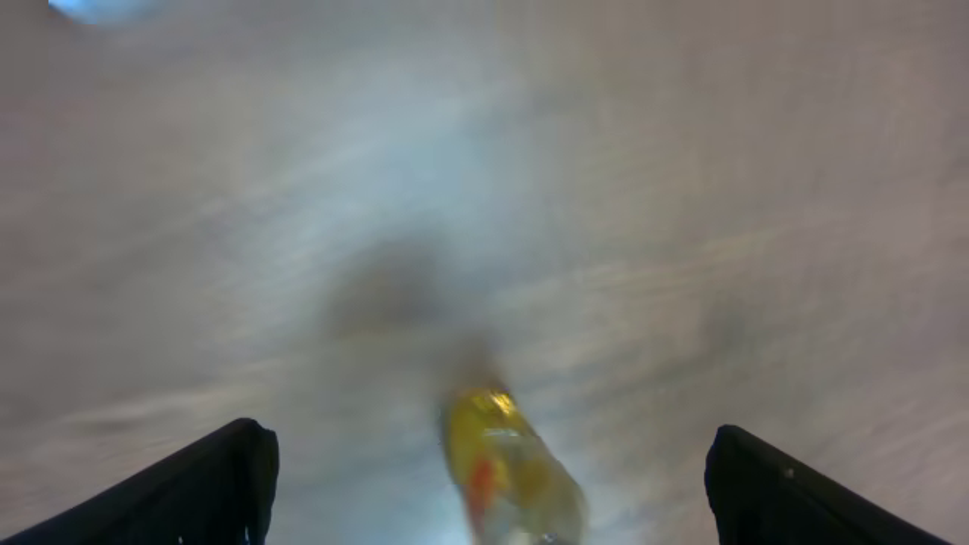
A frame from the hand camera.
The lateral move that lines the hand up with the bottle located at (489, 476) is 0.2 cm right.
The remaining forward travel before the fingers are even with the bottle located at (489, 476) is 9.6 cm.
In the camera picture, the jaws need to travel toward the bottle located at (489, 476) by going down.
